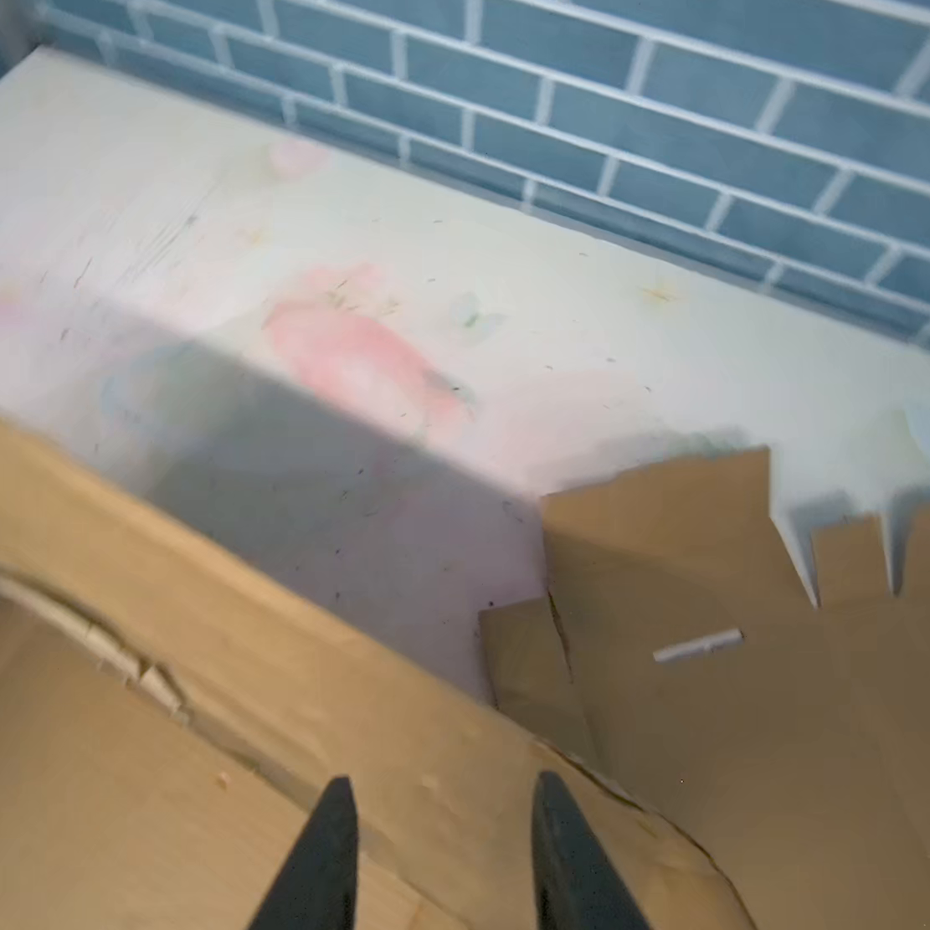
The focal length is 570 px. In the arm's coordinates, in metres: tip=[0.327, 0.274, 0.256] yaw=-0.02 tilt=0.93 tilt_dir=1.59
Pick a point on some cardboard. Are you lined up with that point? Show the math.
Cardboard: at (290, 689)
Spot straight below the gripper: (442, 794)
Offset right in the image ≈ -0.049 m
Offset up in the image ≈ 0.028 m
Image right, in the arm's axes = (cos(yaw), sin(yaw)) = (cos(-0.02), sin(-0.02)) = (1.000, -0.020)
Image up, in the arm's axes = (-sin(yaw), cos(yaw)) = (0.020, 1.000)
Move = offset right × image right + offset up × image up = -0.049 × (1.000, -0.020) + 0.028 × (0.020, 1.000) = (-0.048, 0.029) m
Goal = tip + move = (0.327, 0.274) + (-0.048, 0.029) = (0.279, 0.303) m
Length of the move = √((-0.048)² + 0.029²) = 0.056 m
Lined up (within 0.02 m)? 0.056 ≥ 0.02, so no
